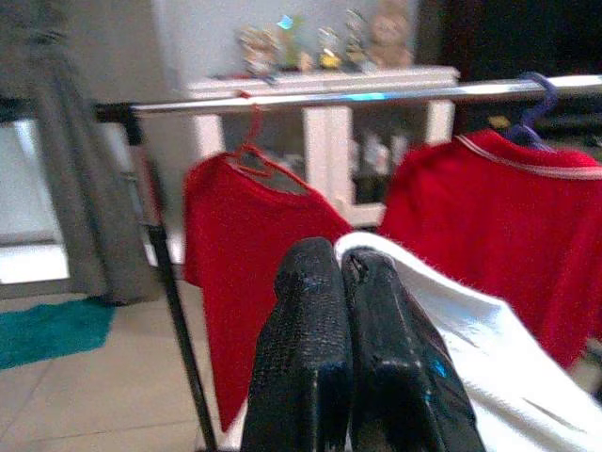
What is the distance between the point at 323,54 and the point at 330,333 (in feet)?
4.14

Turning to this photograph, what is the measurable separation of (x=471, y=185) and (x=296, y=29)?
2.874ft

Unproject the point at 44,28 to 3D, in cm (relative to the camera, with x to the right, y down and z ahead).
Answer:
(-70.7, -54.3, 102.6)

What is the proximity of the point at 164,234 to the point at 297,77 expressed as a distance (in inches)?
24.55

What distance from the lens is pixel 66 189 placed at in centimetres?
114.2

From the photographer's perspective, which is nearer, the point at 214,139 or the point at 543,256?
the point at 543,256

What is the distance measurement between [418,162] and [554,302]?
29.0 cm

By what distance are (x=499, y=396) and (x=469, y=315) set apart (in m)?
0.02

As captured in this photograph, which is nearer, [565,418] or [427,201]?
[565,418]

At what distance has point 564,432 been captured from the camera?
4.31 inches

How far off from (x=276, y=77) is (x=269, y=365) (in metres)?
1.01

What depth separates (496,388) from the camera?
10.7 cm

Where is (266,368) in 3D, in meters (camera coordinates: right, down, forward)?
(-0.006, 0.023, 0.062)

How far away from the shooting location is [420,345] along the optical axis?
6.3 centimetres

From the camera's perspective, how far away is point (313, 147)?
1.03 m

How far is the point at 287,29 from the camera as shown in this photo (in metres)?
1.19

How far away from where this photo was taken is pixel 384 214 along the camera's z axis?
67.9 centimetres

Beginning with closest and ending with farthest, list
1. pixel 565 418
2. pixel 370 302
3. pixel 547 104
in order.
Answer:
1. pixel 370 302
2. pixel 565 418
3. pixel 547 104

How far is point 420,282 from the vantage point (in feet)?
0.35

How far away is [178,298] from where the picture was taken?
23.41 inches

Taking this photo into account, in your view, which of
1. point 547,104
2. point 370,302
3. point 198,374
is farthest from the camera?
point 198,374

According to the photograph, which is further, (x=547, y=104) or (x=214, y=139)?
(x=214, y=139)

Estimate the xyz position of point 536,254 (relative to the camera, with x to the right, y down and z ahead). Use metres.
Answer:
(0.342, 0.038, 0.565)
